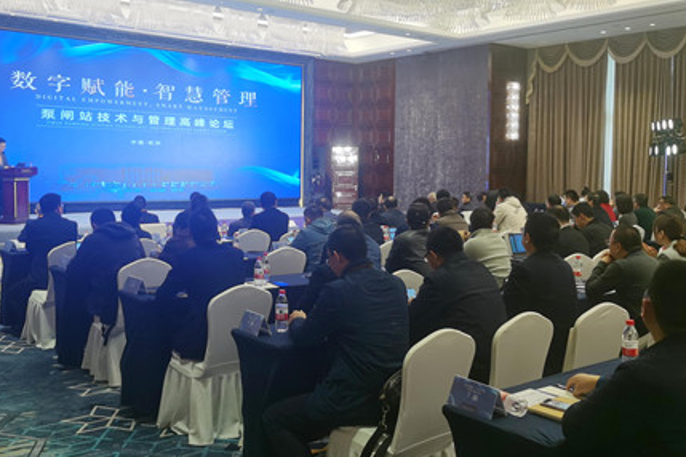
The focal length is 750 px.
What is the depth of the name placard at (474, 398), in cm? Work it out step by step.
Edge pixels: (449, 390), (501, 407)
True size ≈ 19.2 cm
Size in the image = √((501 − 449)² + (407 − 390)²) = 55 px
Depth = focal length × true size ÷ size in the image = 750 × 19.2 ÷ 55 = 261.8 cm
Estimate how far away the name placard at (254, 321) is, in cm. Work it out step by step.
Edge pixels: (237, 329), (269, 329)
True size ≈ 16.4 cm
Size in the image = 269 − 237 = 32 px
Depth = focal length × true size ÷ size in the image = 750 × 16.4 ÷ 32 = 384.4 cm
